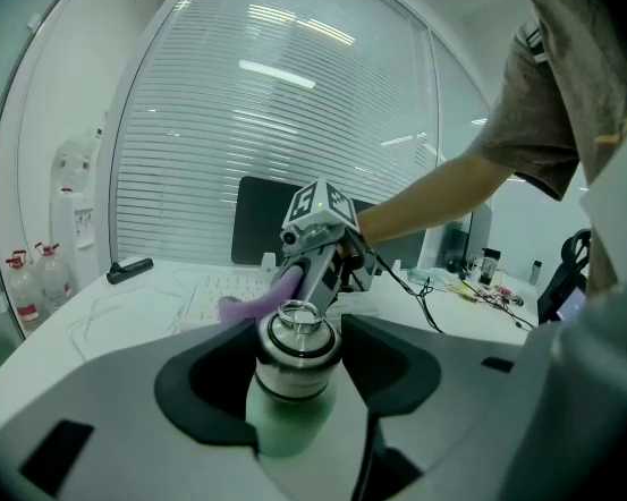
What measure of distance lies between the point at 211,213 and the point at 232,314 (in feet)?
1.265

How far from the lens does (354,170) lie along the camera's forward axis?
0.557 meters

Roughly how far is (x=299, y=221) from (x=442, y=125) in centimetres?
107.4

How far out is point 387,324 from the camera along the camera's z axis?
3.09 inches

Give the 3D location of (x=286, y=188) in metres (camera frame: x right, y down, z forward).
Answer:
(-0.072, -0.166, 0.434)

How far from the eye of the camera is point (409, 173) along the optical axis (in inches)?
26.41

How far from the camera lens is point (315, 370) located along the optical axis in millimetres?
82

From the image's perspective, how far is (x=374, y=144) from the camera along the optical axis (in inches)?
22.11

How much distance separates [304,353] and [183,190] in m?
0.490

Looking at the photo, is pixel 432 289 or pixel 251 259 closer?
pixel 251 259

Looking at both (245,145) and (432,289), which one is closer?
(245,145)

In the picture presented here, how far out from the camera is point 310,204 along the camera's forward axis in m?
0.214

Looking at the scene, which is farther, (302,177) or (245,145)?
(302,177)

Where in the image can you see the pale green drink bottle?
(295, 402)

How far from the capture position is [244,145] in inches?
15.62

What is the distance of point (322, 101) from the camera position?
1.448ft

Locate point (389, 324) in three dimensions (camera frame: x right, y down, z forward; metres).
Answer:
(0.037, 0.036, 0.078)

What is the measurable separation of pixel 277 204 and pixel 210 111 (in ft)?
1.076
